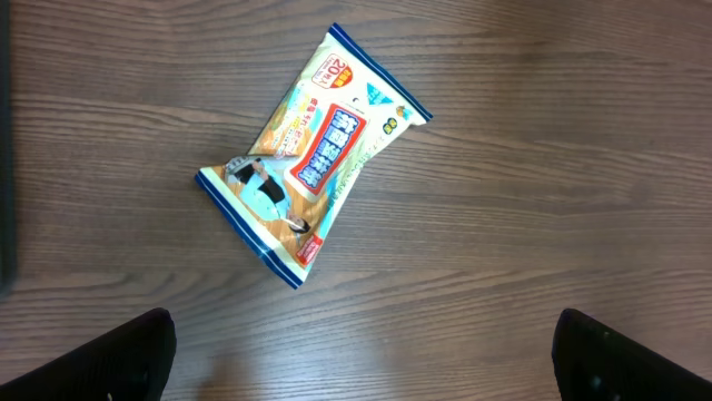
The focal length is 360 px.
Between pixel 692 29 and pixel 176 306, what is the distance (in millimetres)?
736

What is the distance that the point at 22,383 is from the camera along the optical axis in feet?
0.201

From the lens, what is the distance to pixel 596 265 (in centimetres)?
48.0

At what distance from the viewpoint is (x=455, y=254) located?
16.86 inches

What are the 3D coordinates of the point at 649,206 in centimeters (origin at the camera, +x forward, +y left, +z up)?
(49.5, -40.4, -0.7)

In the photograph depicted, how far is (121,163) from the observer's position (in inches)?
13.30

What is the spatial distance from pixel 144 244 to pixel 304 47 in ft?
0.827

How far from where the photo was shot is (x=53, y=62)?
0.319m

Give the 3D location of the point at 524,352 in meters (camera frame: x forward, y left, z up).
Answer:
(0.463, -0.216, -0.194)

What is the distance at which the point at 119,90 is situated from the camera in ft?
1.091

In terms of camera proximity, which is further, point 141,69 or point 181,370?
point 181,370

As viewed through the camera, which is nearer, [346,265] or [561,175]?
[346,265]

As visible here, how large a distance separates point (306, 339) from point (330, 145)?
0.211 meters

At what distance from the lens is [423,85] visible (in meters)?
0.403

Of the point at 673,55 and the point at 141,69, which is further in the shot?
the point at 673,55

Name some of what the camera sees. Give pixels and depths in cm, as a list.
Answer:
- snack bag (312, 156): 34.9 cm

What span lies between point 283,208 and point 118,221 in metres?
0.161

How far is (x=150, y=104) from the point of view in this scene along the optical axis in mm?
340
